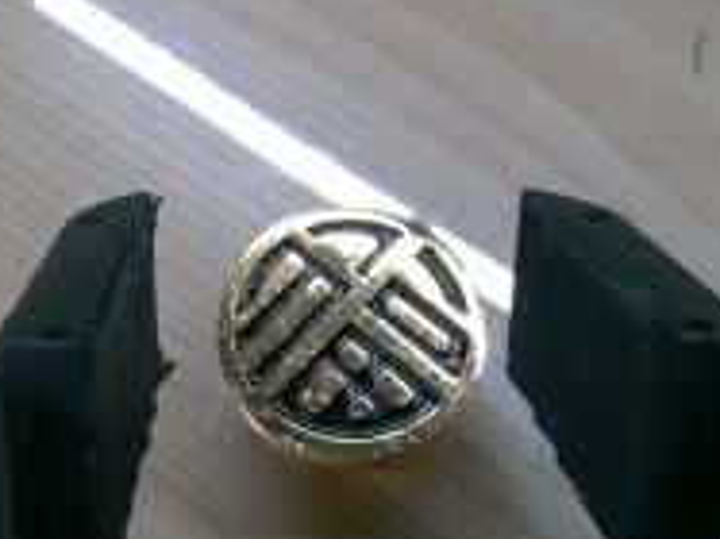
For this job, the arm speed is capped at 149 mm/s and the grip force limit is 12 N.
<question>So how far away from us is the gold knob @ (356, 333) in this picture, in cm?</question>
<answer>About 9.6cm from the camera.</answer>
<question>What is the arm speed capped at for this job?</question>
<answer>149 mm/s</answer>
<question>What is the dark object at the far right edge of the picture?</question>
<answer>A black gripper jaw</answer>
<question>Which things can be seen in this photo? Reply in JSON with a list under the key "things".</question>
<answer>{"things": ["gold knob with a raised pattern", "left black gripper jaw", "right black gripper jaw", "wood-grain surface", "bright strip of light"]}</answer>
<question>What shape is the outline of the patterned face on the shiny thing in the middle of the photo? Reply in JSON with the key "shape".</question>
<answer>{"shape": "round"}</answer>
